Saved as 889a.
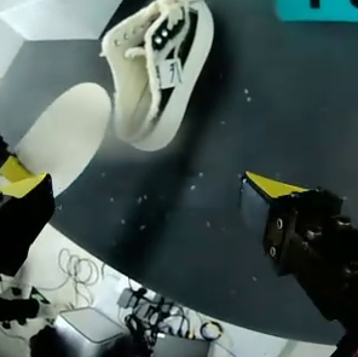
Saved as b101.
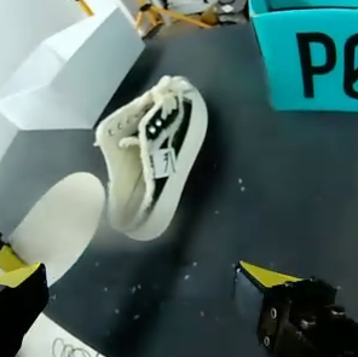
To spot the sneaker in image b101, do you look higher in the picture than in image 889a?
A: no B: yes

A

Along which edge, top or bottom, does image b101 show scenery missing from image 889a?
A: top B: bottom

A

